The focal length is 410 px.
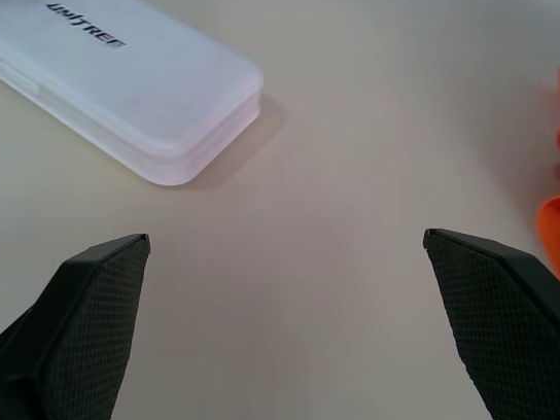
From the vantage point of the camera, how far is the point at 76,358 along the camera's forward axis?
2.39 inches

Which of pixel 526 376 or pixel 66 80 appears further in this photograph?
pixel 66 80

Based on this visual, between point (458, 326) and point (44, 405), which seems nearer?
point (44, 405)

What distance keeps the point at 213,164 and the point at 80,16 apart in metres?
0.097

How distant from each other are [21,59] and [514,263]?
0.197 meters

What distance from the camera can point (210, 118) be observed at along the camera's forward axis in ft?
0.576

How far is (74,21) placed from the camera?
0.609 feet

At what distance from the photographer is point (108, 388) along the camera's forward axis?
0.073 m

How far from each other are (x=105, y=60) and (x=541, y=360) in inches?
7.43

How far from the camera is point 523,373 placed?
0.068m

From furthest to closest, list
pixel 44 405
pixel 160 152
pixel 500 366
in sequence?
1. pixel 160 152
2. pixel 500 366
3. pixel 44 405

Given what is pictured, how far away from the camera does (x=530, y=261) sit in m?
0.073

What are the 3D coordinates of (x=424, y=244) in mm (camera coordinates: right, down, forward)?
(37, 9, 106)

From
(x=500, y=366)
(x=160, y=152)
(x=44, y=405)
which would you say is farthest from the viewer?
(x=160, y=152)

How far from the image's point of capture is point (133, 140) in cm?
16.3

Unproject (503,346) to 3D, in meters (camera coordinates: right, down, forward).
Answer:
(0.039, 0.024, 0.073)

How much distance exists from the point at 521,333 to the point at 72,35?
20.3 centimetres

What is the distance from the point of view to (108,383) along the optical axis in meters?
0.073

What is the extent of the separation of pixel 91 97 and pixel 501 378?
6.73 inches

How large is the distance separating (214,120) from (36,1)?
0.359ft

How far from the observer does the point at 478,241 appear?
3.42 inches

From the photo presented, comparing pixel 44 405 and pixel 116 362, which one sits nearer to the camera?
pixel 44 405

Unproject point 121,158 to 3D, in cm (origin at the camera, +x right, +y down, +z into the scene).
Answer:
(-6.9, -2.3, 17.2)
